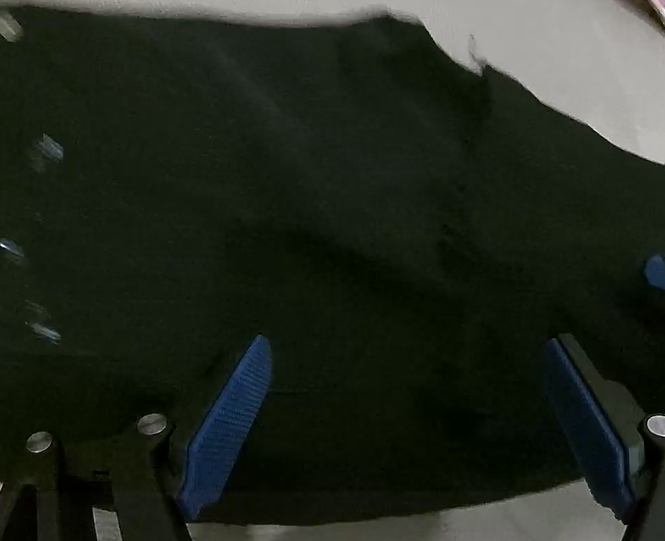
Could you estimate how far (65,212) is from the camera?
13.1cm

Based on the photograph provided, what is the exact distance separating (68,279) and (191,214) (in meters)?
0.052

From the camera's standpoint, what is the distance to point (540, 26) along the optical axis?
0.282 m

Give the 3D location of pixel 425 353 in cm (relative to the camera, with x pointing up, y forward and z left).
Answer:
(-3.4, 17.1, -3.7)

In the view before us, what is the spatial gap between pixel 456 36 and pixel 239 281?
0.214m

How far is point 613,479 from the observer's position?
6.2 centimetres

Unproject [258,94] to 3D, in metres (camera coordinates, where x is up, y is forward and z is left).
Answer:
(0.074, 0.172, 0.034)

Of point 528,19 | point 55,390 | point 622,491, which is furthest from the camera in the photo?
point 528,19

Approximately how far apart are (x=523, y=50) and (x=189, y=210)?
0.263 meters

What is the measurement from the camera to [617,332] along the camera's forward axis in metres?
0.200

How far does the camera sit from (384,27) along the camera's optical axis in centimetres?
20.0

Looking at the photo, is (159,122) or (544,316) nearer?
(159,122)

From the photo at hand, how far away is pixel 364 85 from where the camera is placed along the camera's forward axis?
190mm

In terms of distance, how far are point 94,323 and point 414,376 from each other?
122mm

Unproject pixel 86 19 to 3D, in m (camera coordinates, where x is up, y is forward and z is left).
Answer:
(0.108, 0.152, 0.120)

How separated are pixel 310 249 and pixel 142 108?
3.46 inches

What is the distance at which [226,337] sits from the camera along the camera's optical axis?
14.8 centimetres

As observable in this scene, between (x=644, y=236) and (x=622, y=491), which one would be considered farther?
(x=644, y=236)

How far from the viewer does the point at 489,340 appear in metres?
0.179

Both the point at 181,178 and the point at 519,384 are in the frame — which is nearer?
the point at 181,178

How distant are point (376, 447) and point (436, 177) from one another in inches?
4.80

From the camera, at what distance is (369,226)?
17.6cm

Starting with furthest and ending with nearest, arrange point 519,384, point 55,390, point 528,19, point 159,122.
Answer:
point 528,19 > point 519,384 > point 159,122 > point 55,390
